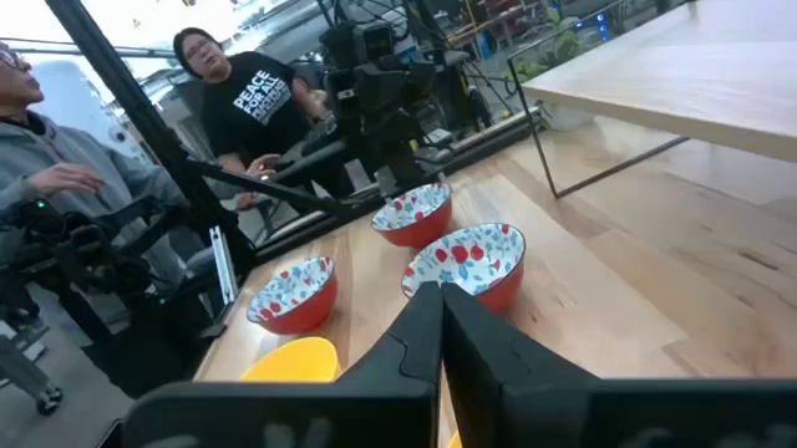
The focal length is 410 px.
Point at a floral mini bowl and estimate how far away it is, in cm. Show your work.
Pixel: (427, 218)
Edge pixels: (385, 238), (451, 197)
Size in pixels = √((451 − 385)² + (238 − 197)²) = 78 px
Physical size ≈ 10.0 cm
Depth = focal length × physical size / size in pixels = 410 × 10.0 / 78 = 52.6 cm
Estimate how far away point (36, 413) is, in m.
2.89
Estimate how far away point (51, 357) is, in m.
3.83
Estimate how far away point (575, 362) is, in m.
0.29
